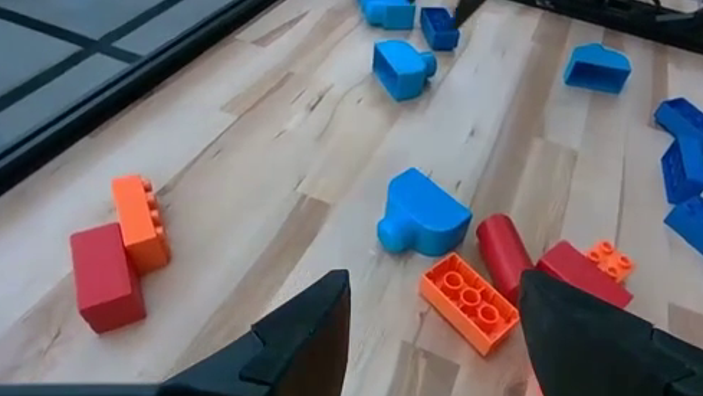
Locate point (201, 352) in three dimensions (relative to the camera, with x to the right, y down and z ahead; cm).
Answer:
(-9.1, 9.5, 29.2)

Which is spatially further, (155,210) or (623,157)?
(623,157)

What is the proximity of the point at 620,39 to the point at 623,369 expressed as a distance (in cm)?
67.3

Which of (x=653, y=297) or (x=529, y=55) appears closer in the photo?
(x=653, y=297)

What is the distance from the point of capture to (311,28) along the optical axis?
1.871 feet

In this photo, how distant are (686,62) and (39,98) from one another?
2041 millimetres

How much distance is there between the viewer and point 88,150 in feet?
1.344

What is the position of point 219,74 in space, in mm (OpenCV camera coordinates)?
(-134, -127, 494)

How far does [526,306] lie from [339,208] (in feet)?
0.931

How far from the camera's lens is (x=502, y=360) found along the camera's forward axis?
29.3cm

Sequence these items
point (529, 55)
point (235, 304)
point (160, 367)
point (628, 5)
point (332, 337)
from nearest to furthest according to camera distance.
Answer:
1. point (332, 337)
2. point (160, 367)
3. point (235, 304)
4. point (529, 55)
5. point (628, 5)

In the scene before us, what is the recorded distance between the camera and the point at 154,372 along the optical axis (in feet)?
0.929

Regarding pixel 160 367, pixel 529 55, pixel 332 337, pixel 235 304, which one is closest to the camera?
pixel 332 337

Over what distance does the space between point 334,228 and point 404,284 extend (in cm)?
7.2

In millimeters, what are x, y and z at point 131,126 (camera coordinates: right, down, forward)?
(-194, -64, 433)

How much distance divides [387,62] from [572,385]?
16.96 inches

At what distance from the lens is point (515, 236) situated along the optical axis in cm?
33.0

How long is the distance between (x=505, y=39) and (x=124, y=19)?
2185mm

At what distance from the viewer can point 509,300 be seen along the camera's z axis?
309mm

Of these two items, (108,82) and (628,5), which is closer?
(108,82)

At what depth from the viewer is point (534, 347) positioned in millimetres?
93

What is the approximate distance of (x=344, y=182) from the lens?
1.304 ft

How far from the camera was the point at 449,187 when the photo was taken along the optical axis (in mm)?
399
